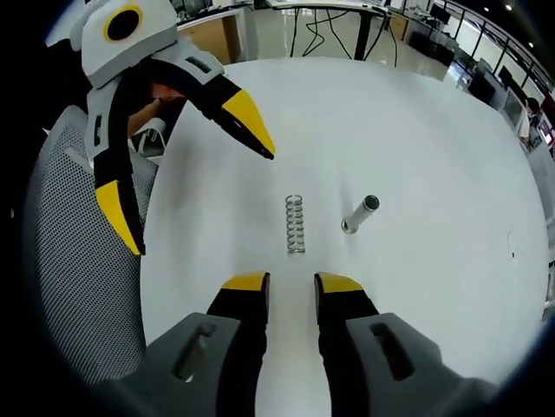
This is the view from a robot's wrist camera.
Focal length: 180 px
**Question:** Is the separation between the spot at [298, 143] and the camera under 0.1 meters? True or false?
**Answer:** False.

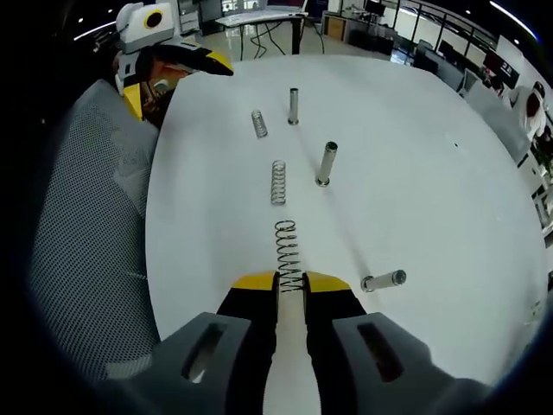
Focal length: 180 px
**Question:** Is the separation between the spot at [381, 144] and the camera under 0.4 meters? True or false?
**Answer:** True.

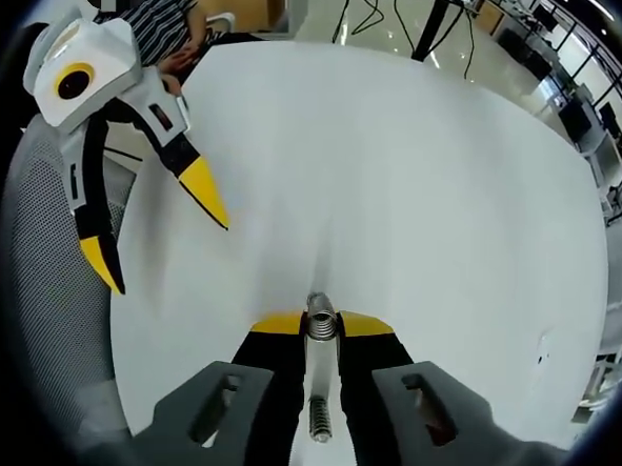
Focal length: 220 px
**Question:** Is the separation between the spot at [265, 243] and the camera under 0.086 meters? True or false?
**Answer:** False.

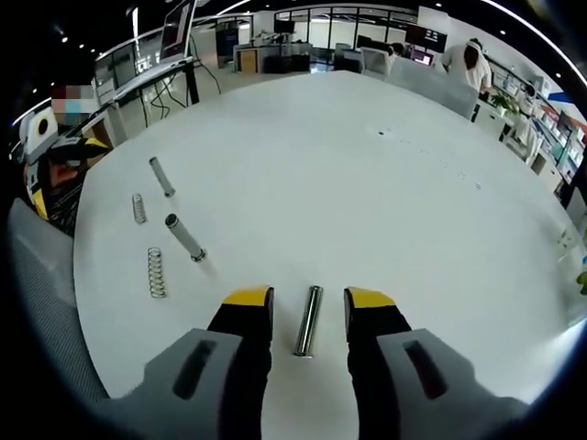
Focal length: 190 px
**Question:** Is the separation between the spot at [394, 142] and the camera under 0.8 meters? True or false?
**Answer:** True.

